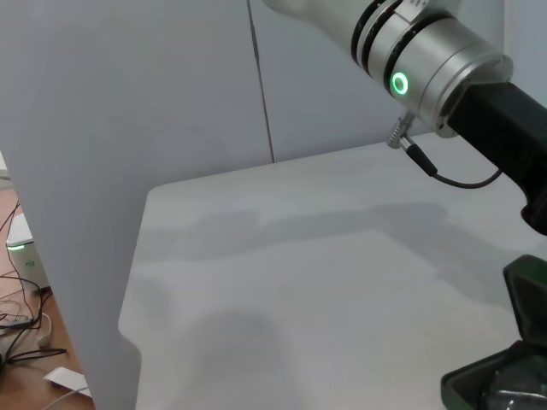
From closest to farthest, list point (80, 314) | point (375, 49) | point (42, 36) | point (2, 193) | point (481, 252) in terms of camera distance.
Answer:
point (375, 49) < point (481, 252) < point (42, 36) < point (80, 314) < point (2, 193)

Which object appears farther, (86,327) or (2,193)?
(2,193)

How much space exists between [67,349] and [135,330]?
1243mm

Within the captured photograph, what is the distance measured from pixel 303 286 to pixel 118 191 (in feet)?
1.369

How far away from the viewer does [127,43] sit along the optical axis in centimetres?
70.5

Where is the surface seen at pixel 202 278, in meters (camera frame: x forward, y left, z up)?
(0.507, 0.075, -0.071)

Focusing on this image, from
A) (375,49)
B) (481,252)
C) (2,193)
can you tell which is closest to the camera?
(375,49)

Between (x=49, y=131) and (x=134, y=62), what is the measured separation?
155 millimetres

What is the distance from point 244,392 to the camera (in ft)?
1.172

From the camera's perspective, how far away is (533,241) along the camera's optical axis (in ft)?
1.630

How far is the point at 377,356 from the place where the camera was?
0.375 meters

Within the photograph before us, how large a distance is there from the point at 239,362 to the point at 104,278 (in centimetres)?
50.8

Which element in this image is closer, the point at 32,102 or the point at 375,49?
the point at 375,49

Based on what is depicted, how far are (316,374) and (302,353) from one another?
0.083 ft

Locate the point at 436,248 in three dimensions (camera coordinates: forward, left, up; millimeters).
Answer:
(507, -153, -41)

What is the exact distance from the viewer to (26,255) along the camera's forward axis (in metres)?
1.742

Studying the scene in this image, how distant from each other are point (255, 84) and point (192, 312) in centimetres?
40.8

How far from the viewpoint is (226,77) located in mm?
746

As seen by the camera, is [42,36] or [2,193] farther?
[2,193]

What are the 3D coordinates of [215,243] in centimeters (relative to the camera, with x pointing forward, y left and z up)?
(57.7, 7.1, -4.1)

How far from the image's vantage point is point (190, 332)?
42.8cm

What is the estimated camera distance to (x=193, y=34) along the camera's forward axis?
0.716 metres

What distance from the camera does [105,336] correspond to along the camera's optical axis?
0.869 meters
